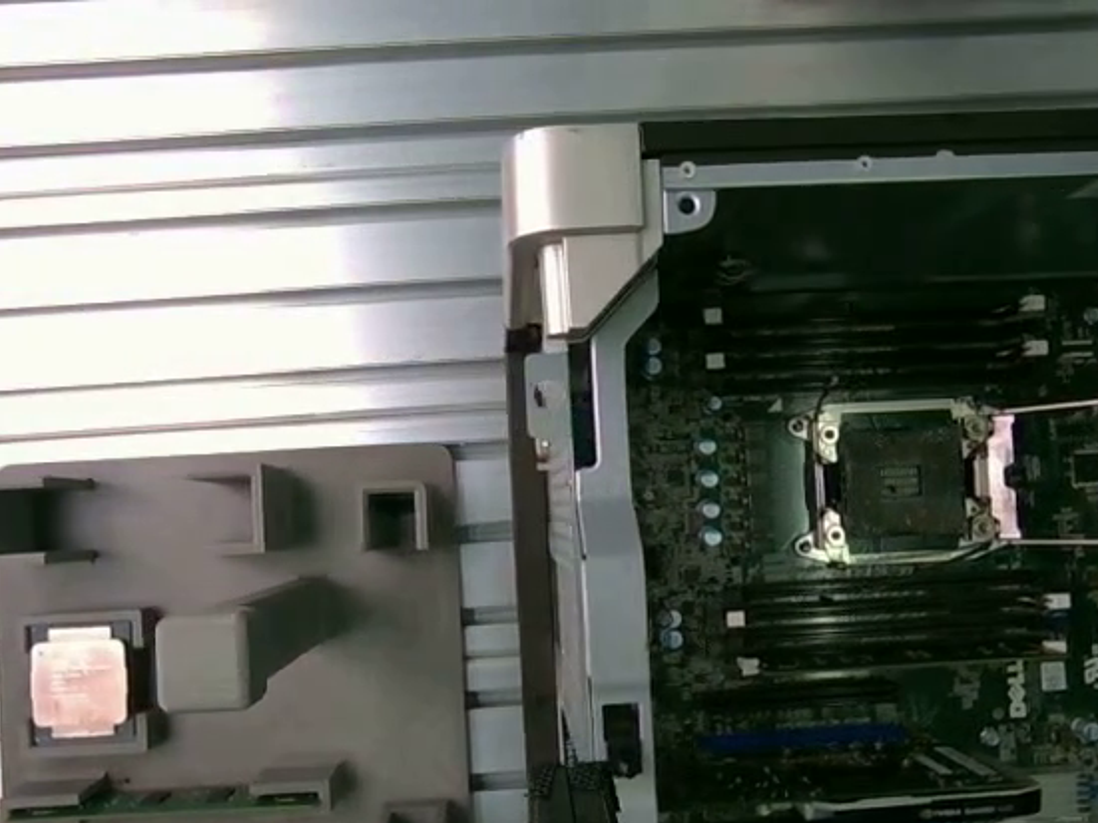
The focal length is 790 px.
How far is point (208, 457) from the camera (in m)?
0.373
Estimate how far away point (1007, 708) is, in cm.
36.6
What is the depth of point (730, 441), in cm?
36.6
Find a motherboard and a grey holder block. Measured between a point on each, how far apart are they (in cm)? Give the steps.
Motherboard: pixel (891, 483), depth ≈ 36.5 cm
Grey holder block: pixel (218, 658), depth ≈ 23.4 cm
Gap across the image ≈ 26.8 cm
Depth gap = 36.5 - 23.4 = 13.1 cm
Total distance = sqrt(gap across the image^2 + depth gap^2) = sqrt(26.8^2 + 13.1^2) = 29.8 cm
